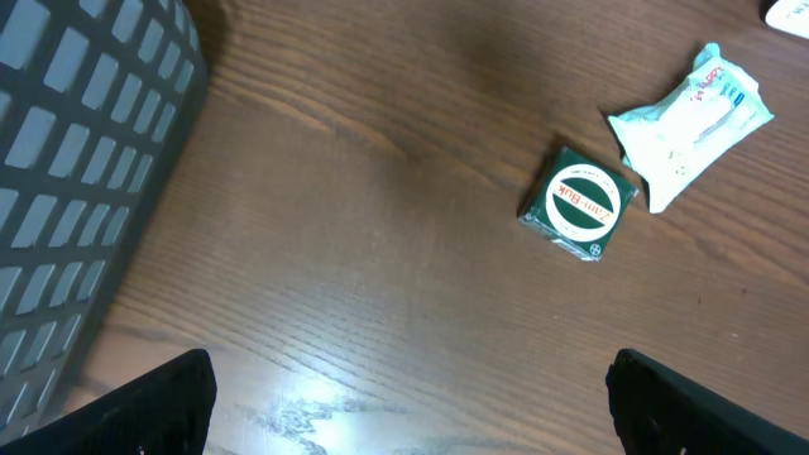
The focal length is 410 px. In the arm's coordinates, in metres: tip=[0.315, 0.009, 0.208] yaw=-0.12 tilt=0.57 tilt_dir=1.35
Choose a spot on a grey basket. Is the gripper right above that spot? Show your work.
Grey basket: pixel (105, 71)
Spot straight below the gripper: (388, 303)
Gap right in the picture ~ -0.139 m
Gap up in the picture ~ 0.118 m
Picture right, in the arm's axes = (cos(yaw), sin(yaw)) = (cos(-0.12), sin(-0.12)) = (0.993, -0.120)
Picture up, in the arm's axes = (-sin(yaw), cos(yaw)) = (0.120, 0.993)
Move = gap right * picture right + gap up * picture up = -0.139 * (0.993, -0.120) + 0.118 * (0.120, 0.993) = (-0.124, 0.134) m
Goal = tip + move = (0.315, 0.009) + (-0.124, 0.134) = (0.191, 0.143) m
Distance to move = sqrt((-0.124)**2 + 0.134**2) = 0.183 m
Lined up (within 0.02 m)? 0.183 >= 0.02, so no
